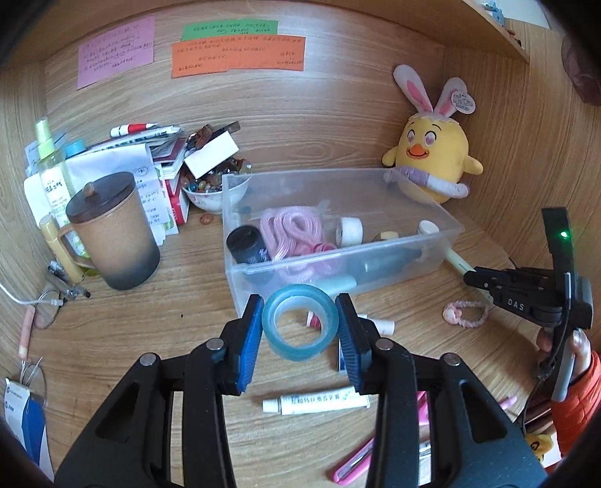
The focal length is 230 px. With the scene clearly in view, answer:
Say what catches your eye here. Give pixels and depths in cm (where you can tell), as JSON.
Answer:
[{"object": "brown mug", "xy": [113, 233], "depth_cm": 17.0}, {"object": "yellow plush chick", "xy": [432, 165], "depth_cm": 32.8}, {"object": "blue tape roll", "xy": [299, 322], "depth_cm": 21.2}, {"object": "white ointment tube", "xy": [316, 404], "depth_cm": 14.1}, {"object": "clear plastic bin", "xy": [443, 229]}]

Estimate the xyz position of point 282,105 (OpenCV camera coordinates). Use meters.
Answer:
(-0.030, -0.227, 0.333)

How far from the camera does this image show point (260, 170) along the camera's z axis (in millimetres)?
396

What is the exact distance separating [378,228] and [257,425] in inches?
11.66

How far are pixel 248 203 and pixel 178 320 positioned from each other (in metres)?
0.174

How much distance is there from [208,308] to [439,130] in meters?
0.434

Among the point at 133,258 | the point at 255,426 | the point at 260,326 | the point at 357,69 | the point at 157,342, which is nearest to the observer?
the point at 260,326

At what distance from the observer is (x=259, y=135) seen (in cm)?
35.5

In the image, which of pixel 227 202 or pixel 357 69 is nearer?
pixel 227 202

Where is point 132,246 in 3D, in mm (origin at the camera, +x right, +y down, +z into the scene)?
(-177, 4, 196)

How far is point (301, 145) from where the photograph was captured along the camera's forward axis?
0.390 m

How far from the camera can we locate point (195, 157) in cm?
27.4

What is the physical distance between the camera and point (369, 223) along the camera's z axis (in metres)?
0.340

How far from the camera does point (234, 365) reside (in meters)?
0.068

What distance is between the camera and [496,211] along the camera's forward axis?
0.319 metres

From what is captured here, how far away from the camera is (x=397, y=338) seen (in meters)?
0.198

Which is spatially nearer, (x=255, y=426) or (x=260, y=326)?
(x=260, y=326)

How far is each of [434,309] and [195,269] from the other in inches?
11.06
